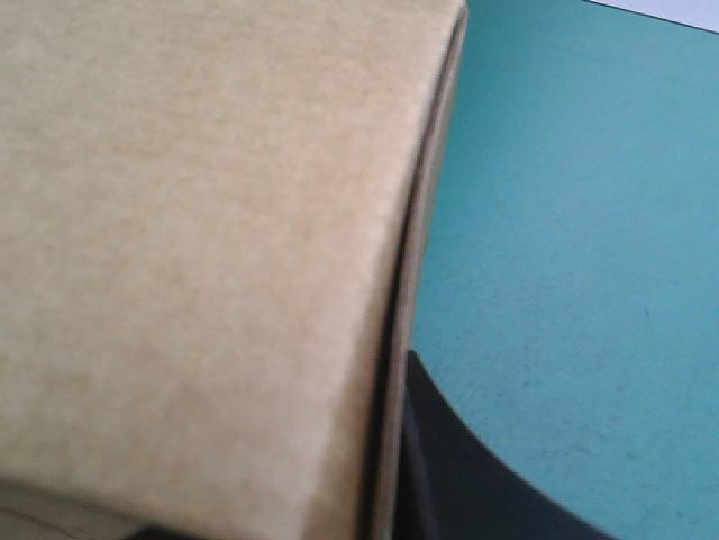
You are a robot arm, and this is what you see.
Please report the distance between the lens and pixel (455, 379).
I'd estimate 26.8 cm.
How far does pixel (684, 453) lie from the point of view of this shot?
Approximately 24.3 cm.
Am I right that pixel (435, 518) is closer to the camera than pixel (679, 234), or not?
Yes.
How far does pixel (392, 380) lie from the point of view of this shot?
The camera is 10.3 cm from pixel (392, 380).
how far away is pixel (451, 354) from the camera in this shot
I'd estimate 27.4 cm.
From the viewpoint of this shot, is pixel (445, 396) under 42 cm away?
Yes.
